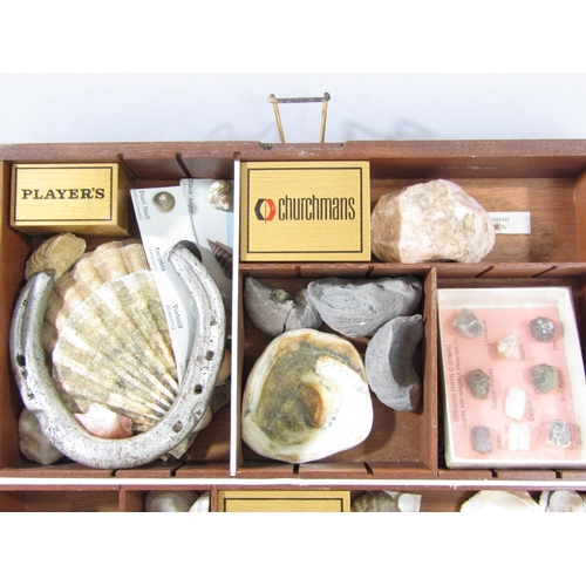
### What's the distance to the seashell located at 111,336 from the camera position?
It's 53.2 cm away.

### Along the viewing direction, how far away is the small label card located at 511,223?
Depth: 55.7 cm.

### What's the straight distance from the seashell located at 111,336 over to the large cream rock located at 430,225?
It comes to 20.2 cm.

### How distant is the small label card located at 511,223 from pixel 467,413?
The distance is about 12.4 cm.

